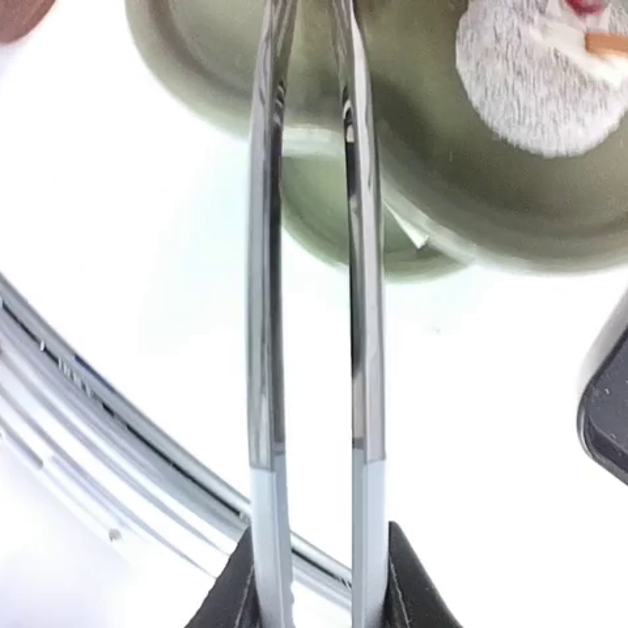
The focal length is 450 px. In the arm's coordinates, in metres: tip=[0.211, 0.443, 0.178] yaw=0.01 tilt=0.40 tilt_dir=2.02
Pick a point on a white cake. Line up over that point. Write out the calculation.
White cake: at (546, 66)
Where the gripper would land: (377, 372)
Offset right in the picture ≈ 0.055 m
Offset up in the picture ≈ 0.111 m
Picture right, in the arm's axes = (cos(yaw), sin(yaw)) = (cos(0.01), sin(0.01)) = (1.000, 0.010)
Picture up, in the arm's axes = (-sin(yaw), cos(yaw)) = (-0.010, 1.000)
Move = offset right × picture right + offset up × picture up = 0.055 × (1.000, 0.010) + 0.111 × (-0.010, 1.000) = (0.054, 0.112) m
Target = tip + move = (0.211, 0.443) + (0.054, 0.112) = (0.265, 0.555) m
Distance to move = √(0.054² + 0.112²) = 0.124 m
Lined up to begin with (within 0.02 m)? 0.124 ≥ 0.02, so no
